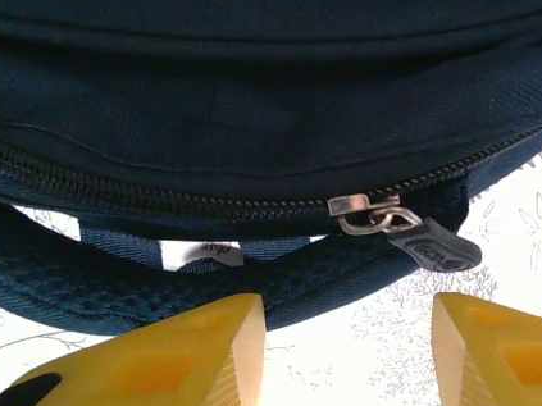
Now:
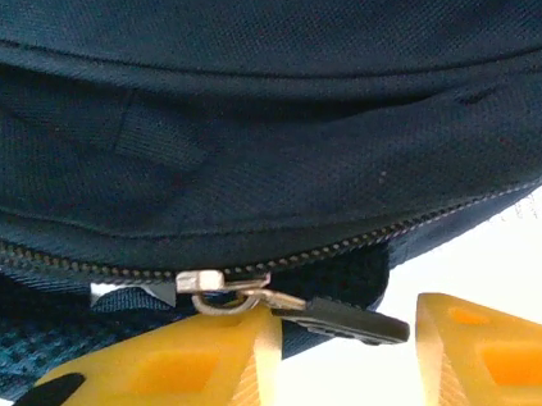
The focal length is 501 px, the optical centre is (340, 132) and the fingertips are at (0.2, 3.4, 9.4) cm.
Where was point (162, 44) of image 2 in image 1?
[255, 20]
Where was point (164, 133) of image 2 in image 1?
[261, 100]
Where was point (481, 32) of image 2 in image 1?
out of view
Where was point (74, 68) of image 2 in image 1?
[176, 49]
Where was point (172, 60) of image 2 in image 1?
[267, 34]
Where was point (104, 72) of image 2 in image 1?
[204, 50]
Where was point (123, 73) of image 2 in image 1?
[222, 49]
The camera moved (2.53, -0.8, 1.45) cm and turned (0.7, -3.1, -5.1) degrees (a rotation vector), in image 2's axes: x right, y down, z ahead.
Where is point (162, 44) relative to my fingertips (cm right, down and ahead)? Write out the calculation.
In image 1: (255, 20)
Lens distortion: small
With the camera's turn undone = (255, 20) rotated by (-0.7, 3.1, 5.1) degrees = (293, 21)
Parallax in x = 293 - 162 = 131 px
Pixels from centre = 293 - 340 = -47 px
Depth = (focal length * move right - pixels from centre * move ahead) / parallax = (501 * 2.53 - (-47) * 1.45) / 131 = (1267.53 - (-68.15)) / 131 = 1335.68 / 131 = 10.2 cm
Right of the camera = (x - centre x) * depth / focal length = (162 - 340) * 10.2 / 501 = -3.6 cm
Down from the camera = (y - centre y) * depth / focal length = (44 - 132) * 10.2 / 501 = -1.8 cm
Offset = (right, down, depth) - fingertips = (-3.6, -1.8, 10.2) - (0.2, 3.4, 9.4) = (-3.8, -5.2, 0.8) cm
Between the fingers? no
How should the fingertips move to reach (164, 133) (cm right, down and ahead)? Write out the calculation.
In image 1: (261, 100)
Lens distortion: small
With the camera's turn undone = (261, 100) rotated by (-0.7, 3.1, 5.1) degrees = (291, 101)
Parallax in x = 291 - 164 = 127 px
Pixels from centre = 291 - 340 = -49 px
Depth = (focal length * move right - pixels from centre * move ahead) / parallax = (501 * 2.53 - (-49) * 1.45) / 127 = (1267.53 - (-71.05)) / 127 = 1338.58 / 127 = 10.5 cm
Right of the camera = (x - centre x) * depth / focal length = (164 - 340) * 10.5 / 501 = -3.7 cm
Down from the camera = (y - centre y) * depth / focal length = (133 - 132) * 10.5 / 501 = 0.0 cm
Offset = (right, down, depth) - fingertips = (-3.7, 0.0, 10.5) - (0.2, 3.4, 9.4) = (-3.9, -3.4, 1.1) cm
Between the fingers? no
